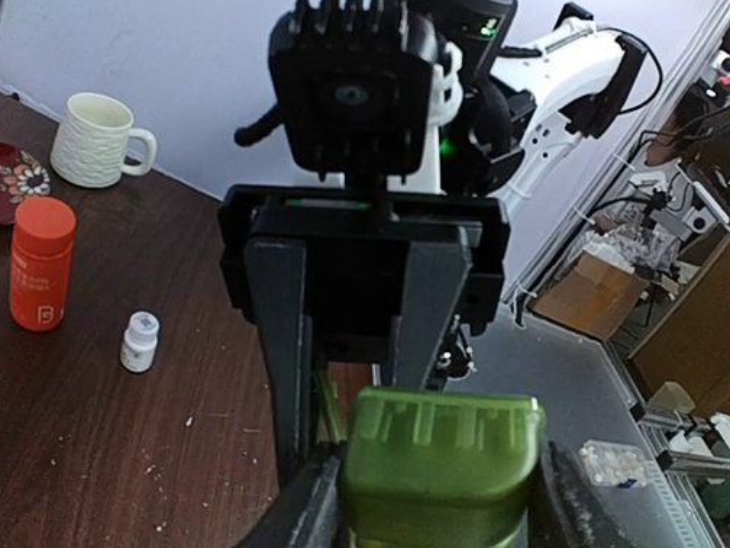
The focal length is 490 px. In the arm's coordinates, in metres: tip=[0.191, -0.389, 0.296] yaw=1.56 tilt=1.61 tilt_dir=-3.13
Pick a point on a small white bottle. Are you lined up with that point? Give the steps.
Small white bottle: pixel (139, 341)
Where the gripper would land, going straight down: (438, 467)
Offset right in the picture ≈ -0.146 m
Offset up in the picture ≈ 0.209 m
Picture right, in the arm's axes = (cos(yaw), sin(yaw)) = (cos(1.56), sin(1.56)) = (0.011, 1.000)
Picture up, in the arm's axes = (-sin(yaw), cos(yaw)) = (-1.000, 0.011)
Move = offset right × picture right + offset up × picture up = -0.146 × (0.011, 1.000) + 0.209 × (-1.000, 0.011) = (-0.211, -0.144) m
New position = tip + move = (0.191, -0.389) + (-0.211, -0.144) = (-0.020, -0.533) m
Length of the move = √((-0.211)² + (-0.144)²) = 0.255 m
Lined up (within 0.02 m)? 0.255 ≥ 0.02, so no
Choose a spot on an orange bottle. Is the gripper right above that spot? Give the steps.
Orange bottle: pixel (42, 263)
Where the gripper would land, going straight down: (438, 467)
Offset right in the picture ≈ -0.235 m
Offset up in the picture ≈ 0.184 m
Picture right, in the arm's axes = (cos(yaw), sin(yaw)) = (cos(1.56), sin(1.56)) = (0.011, 1.000)
Picture up, in the arm's axes = (-sin(yaw), cos(yaw)) = (-1.000, 0.011)
Move = offset right × picture right + offset up × picture up = -0.235 × (0.011, 1.000) + 0.184 × (-1.000, 0.011) = (-0.187, -0.233) m
New position = tip + move = (0.191, -0.389) + (-0.187, -0.233) = (0.004, -0.622) m
Length of the move = √((-0.187)² + (-0.233)²) = 0.299 m
Lined up (within 0.02 m)? 0.299 ≥ 0.02, so no
